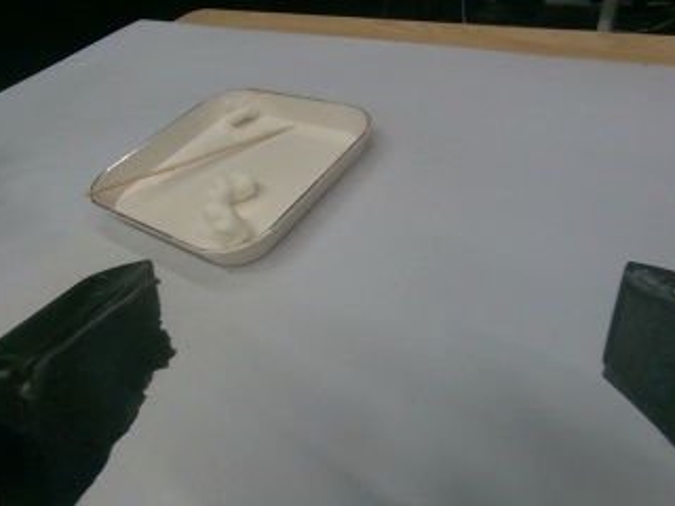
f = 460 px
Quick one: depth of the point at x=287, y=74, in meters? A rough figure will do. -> The camera is 0.41 m from the point at x=287, y=74.
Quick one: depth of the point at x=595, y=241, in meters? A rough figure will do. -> The camera is 0.22 m from the point at x=595, y=241.
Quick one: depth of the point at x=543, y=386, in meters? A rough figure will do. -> The camera is 0.17 m from the point at x=543, y=386.
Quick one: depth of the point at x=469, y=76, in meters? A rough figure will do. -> The camera is 0.35 m from the point at x=469, y=76.
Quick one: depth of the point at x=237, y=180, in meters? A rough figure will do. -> The camera is 0.29 m from the point at x=237, y=180.
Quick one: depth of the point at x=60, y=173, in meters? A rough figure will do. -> The camera is 0.35 m from the point at x=60, y=173.
